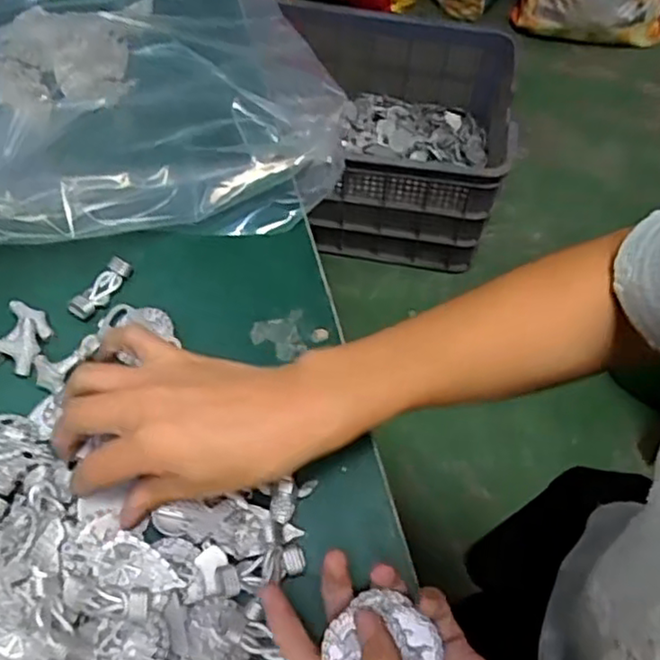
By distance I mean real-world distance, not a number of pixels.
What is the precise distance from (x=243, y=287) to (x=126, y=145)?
0.444 ft

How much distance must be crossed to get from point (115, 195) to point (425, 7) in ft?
5.035

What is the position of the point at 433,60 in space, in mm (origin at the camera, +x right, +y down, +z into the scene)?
(197, -510, 1284)

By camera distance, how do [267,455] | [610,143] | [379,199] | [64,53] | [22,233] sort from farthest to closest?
[610,143], [379,199], [64,53], [22,233], [267,455]

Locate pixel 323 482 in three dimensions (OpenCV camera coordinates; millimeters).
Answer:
(-4, 83, 369)

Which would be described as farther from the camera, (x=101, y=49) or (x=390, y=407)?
(x=101, y=49)

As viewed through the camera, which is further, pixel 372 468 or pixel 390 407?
pixel 372 468

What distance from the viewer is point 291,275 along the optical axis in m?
0.433

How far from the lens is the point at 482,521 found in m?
1.145

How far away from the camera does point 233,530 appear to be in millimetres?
343

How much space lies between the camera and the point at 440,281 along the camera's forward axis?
1338 millimetres

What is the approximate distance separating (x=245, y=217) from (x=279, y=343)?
94mm

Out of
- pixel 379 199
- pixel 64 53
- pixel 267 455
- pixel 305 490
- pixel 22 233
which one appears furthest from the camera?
pixel 379 199

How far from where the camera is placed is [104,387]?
328 mm

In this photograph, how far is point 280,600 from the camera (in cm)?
31.0

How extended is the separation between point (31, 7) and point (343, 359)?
39.3 centimetres

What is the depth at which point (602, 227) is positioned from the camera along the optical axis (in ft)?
4.799

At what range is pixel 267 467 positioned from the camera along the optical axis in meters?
0.317

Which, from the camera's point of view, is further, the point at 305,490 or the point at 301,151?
the point at 301,151

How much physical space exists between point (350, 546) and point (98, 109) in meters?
0.346

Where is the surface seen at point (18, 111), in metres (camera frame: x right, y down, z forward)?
(-0.213, -0.149, 0.463)

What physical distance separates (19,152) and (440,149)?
0.968 meters

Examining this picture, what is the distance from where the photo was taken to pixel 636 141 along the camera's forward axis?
1.510 m
